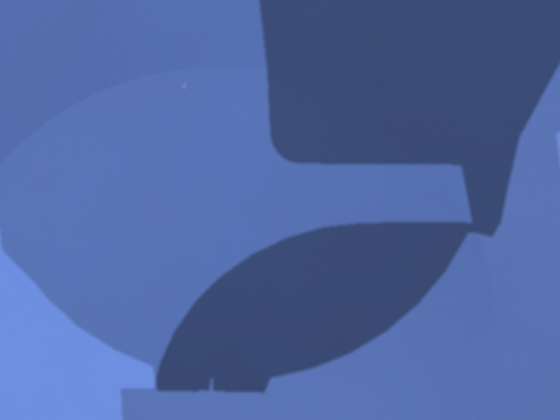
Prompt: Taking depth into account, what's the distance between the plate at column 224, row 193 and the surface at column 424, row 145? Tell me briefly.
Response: approx 1.4 in

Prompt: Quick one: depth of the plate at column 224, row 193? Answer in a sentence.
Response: The camera is 4.6 in from the plate at column 224, row 193.

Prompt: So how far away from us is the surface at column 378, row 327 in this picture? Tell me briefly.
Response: Looks like 5.0 in.

